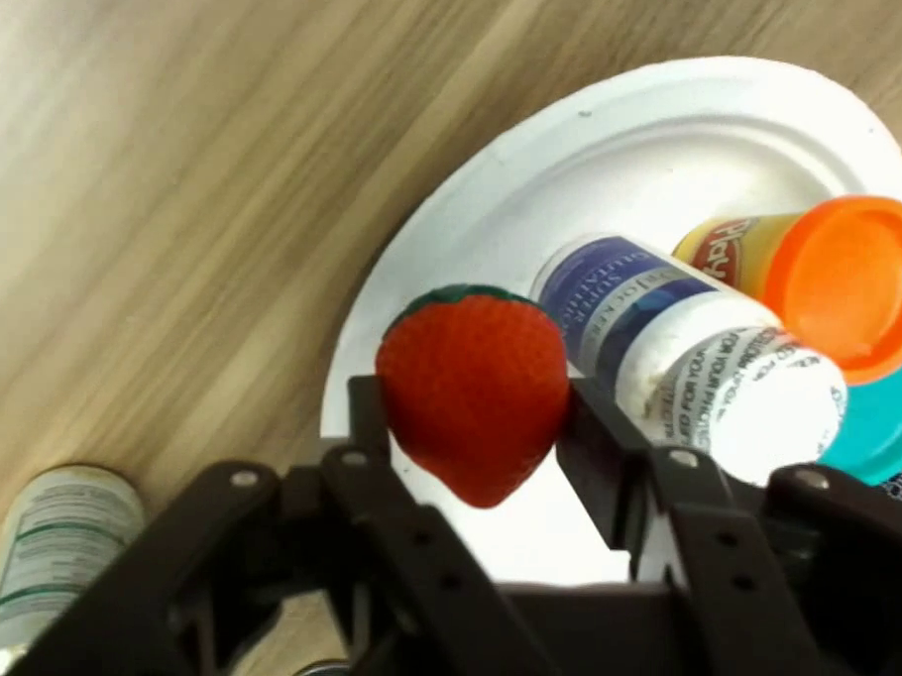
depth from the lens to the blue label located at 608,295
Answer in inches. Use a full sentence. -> Looking through the camera, the blue label located at 608,295 is about 7.9 inches away.
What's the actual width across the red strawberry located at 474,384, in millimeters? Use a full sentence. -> The estimated width of the red strawberry located at 474,384 is 43 millimeters.
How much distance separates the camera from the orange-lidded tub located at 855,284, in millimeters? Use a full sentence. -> The camera is separated from the orange-lidded tub located at 855,284 by 197 millimeters.
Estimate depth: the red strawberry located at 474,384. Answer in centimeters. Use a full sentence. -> Relative to the camera, the red strawberry located at 474,384 sits at a depth of 14.9 centimeters.
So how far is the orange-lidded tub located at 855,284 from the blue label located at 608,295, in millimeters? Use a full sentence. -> A straight line from the orange-lidded tub located at 855,284 to the blue label located at 608,295 would be 65 millimeters long.
